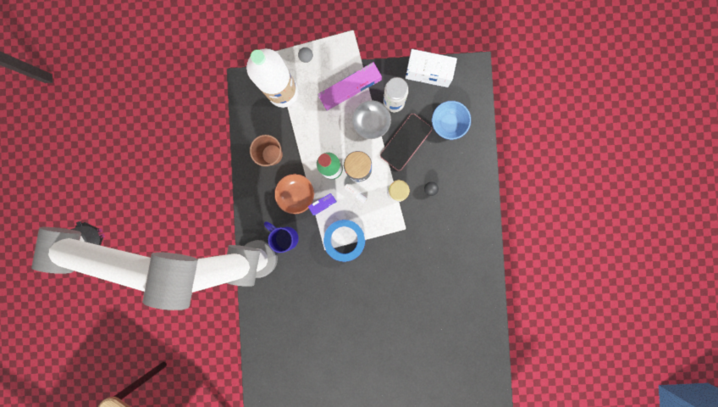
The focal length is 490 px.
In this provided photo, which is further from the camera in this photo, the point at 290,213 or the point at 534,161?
the point at 534,161

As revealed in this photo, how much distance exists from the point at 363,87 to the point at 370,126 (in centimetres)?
10.9

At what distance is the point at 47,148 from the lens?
7.430 feet

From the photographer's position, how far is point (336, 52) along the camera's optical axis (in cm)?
139.4

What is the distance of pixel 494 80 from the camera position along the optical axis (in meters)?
2.217

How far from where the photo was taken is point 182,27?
7.417 feet

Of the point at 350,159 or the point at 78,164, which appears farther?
the point at 78,164

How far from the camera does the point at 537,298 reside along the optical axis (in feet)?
7.184

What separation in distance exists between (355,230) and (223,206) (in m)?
1.070

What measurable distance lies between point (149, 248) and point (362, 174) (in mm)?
1412

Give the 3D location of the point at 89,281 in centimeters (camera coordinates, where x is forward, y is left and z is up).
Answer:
(224.5, 123.8, -35.6)

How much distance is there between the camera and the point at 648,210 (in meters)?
2.185

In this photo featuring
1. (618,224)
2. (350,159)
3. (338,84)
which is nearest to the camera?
(350,159)

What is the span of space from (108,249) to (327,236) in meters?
0.571

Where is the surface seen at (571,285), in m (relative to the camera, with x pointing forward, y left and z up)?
(2.187, -0.949, -0.365)

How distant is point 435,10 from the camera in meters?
2.231

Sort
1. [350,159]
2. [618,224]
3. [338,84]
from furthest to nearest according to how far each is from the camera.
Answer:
[618,224], [338,84], [350,159]

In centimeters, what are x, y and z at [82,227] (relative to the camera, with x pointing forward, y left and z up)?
(116.6, 65.9, -5.8)

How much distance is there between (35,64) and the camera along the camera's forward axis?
2.275 meters

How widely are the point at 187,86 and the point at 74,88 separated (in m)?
0.531

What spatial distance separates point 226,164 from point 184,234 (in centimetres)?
37.5

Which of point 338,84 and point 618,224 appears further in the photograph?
point 618,224

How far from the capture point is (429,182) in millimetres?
1353
